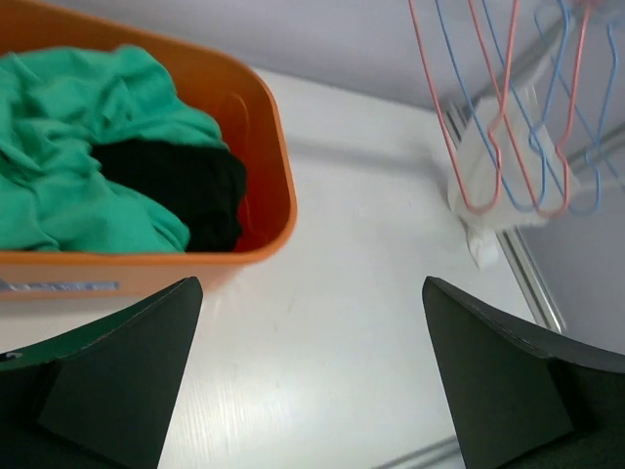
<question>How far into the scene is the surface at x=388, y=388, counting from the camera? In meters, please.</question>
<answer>0.563 m or so.</answer>
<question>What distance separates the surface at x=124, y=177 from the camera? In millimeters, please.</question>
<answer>345 mm.</answer>
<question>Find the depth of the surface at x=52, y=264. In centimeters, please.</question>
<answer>29.1 cm, roughly.</answer>
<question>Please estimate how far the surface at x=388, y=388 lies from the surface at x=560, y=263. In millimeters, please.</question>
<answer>It comes to 560 mm.</answer>
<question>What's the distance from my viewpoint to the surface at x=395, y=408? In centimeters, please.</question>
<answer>Maybe 55.3 cm.</answer>
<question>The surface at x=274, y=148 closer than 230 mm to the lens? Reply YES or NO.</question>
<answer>NO.</answer>
